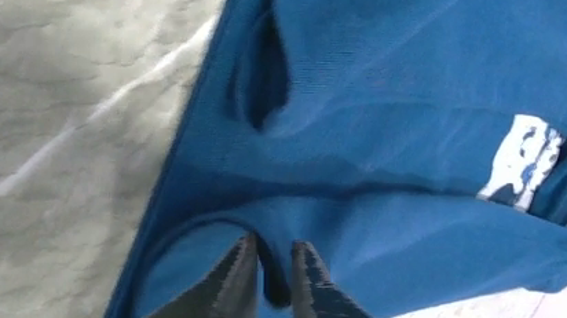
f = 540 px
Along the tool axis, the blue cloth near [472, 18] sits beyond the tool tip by 0.132 m.
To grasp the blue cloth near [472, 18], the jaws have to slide right.
